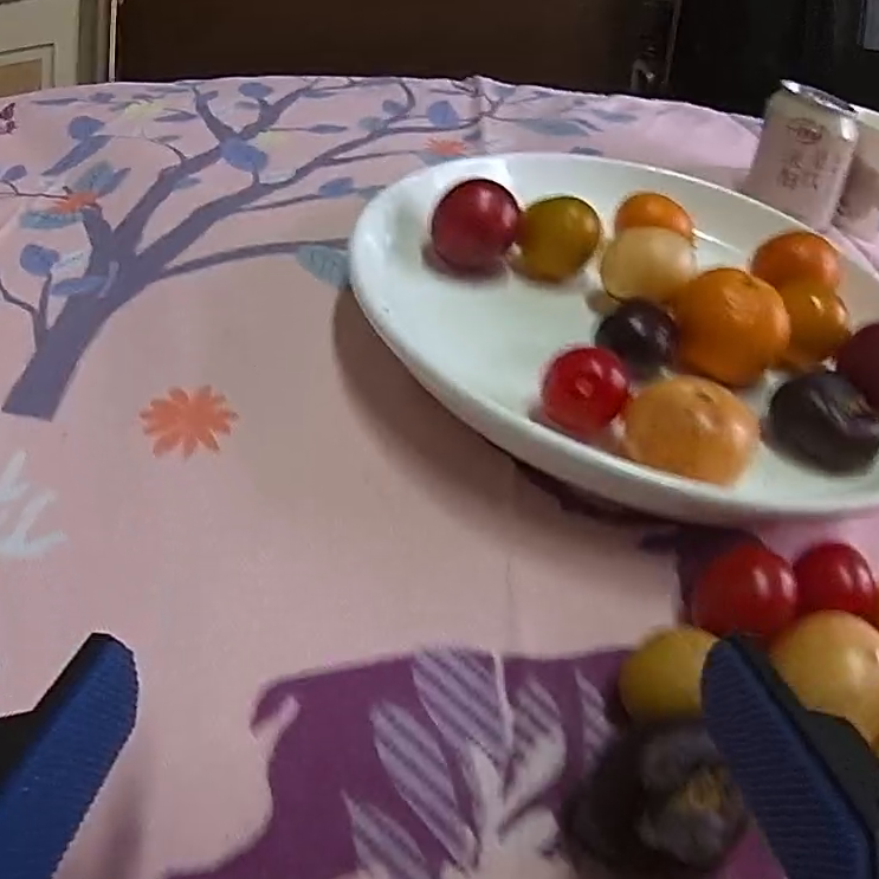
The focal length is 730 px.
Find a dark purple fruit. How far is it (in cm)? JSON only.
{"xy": [641, 329], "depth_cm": 24.9}
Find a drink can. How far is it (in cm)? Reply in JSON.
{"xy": [806, 148], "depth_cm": 38.2}
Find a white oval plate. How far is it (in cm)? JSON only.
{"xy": [477, 341], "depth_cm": 27.2}
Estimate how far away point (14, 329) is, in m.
0.266
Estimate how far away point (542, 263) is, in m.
0.301
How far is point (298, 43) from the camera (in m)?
0.992
